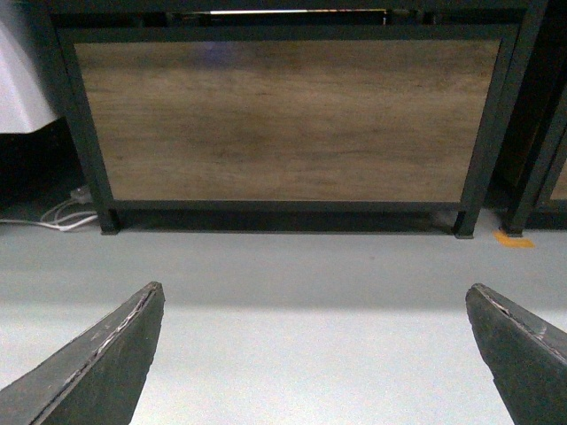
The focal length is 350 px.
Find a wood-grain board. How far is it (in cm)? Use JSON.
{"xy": [370, 119], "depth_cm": 83.9}
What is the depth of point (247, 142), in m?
0.88
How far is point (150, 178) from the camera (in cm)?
94.6
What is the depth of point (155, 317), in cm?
9.4
